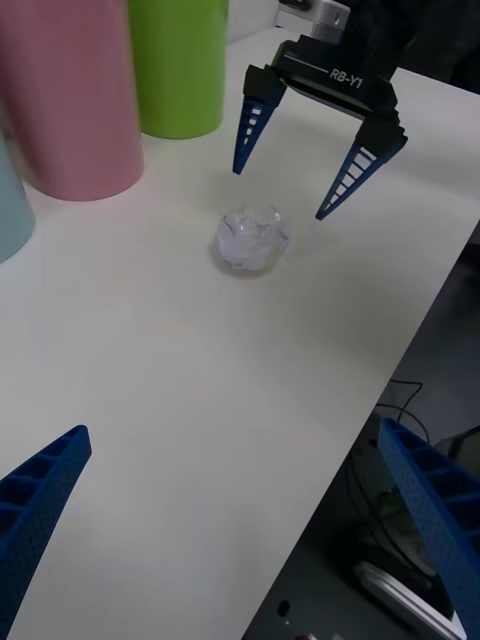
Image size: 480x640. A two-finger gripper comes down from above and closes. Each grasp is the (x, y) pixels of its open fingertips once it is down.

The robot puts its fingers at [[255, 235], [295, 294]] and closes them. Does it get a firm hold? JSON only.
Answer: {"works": false, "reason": "finger_hits_object"}

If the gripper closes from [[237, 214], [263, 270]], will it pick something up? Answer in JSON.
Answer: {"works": true}

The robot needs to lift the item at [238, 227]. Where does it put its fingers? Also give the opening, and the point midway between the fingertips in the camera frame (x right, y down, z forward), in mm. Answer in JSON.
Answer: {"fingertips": [[215, 250], [292, 235]], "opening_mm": 88, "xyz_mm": [18, -84, 415]}

